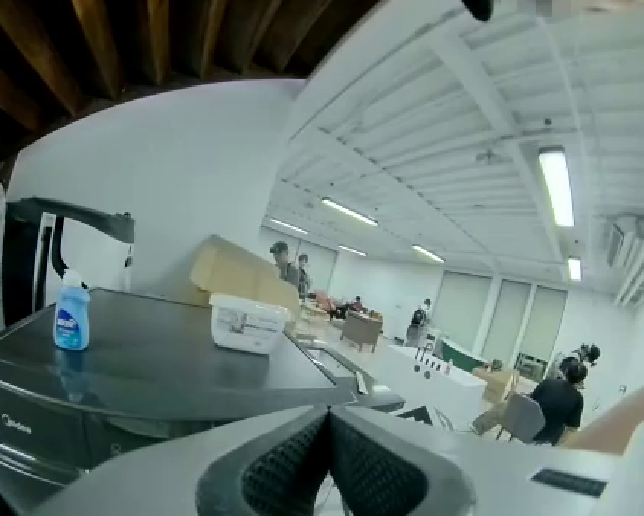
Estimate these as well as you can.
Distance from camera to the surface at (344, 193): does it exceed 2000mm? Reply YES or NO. YES.
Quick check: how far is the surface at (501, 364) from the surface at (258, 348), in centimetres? 511.8cm.
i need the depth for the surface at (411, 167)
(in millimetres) 2685mm.
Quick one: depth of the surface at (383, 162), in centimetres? 282.1cm.
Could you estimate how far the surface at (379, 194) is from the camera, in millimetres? 3690mm.
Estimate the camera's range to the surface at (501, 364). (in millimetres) 3517mm.
